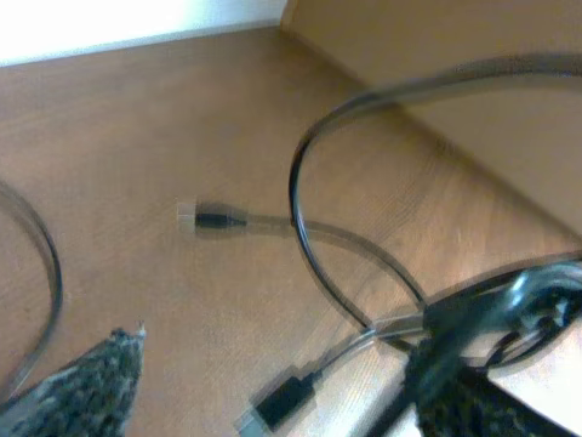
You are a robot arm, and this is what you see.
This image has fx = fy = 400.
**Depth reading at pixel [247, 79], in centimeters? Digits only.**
57.8

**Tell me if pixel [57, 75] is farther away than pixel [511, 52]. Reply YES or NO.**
NO

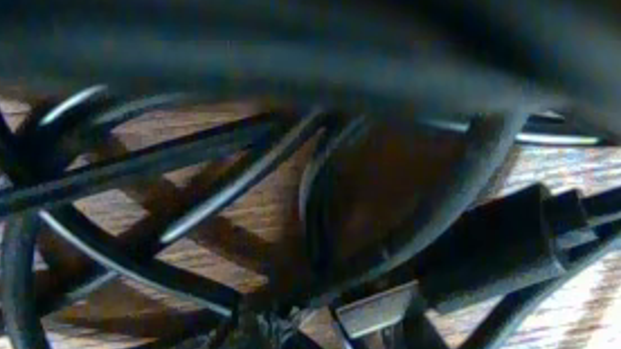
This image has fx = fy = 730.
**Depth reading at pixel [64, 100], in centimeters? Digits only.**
9.3

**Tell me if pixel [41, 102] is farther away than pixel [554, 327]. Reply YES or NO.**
NO

